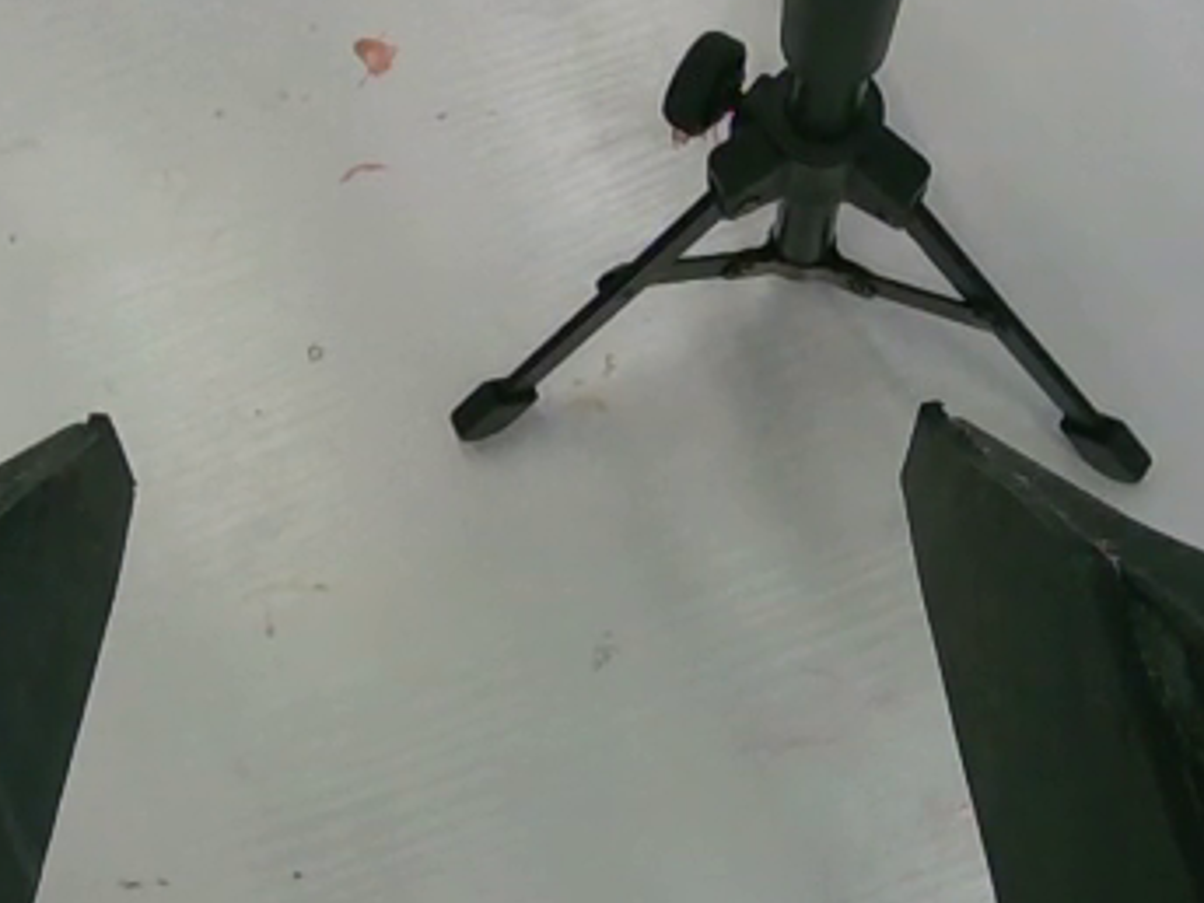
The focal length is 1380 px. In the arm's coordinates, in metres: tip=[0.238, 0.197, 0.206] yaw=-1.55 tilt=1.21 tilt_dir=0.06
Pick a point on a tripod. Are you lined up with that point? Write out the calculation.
Tripod: pixel (806, 152)
Spot straight below the gripper: (620, 618)
Error right in the picture ≈ 0.043 m
Error up in the picture ≈ 0.076 m
Picture right, in the arm's axes = (cos(yaw), sin(yaw)) = (cos(-1.55), sin(-1.55)) = (0.021, -1.000)
Picture up, in the arm's axes = (-sin(yaw), cos(yaw)) = (1.000, 0.021)
Move = error right × picture right + error up × picture up = 0.043 × (0.021, -1.000) + 0.076 × (1.000, 0.021) = (0.077, -0.041) m
Target = tip + move = (0.238, 0.197) + (0.077, -0.041) = (0.315, 0.156) m
Distance to move = √(0.077² + (-0.041)²) = 0.087 m
Lined up (within 0.02 m)? 0.087 ≥ 0.02, so no
